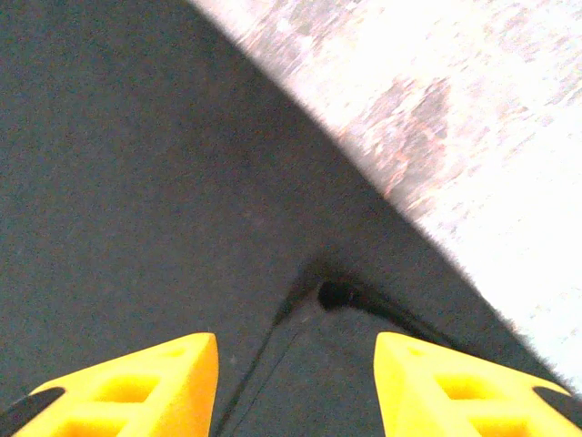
The camera is separated from pixel (235, 148) by 14.2 cm.
Pixel (26, 315) has a depth from the camera of 20.4 cm.
From the viewpoint of this photo, pixel (507, 207) is 12.1 cm away.
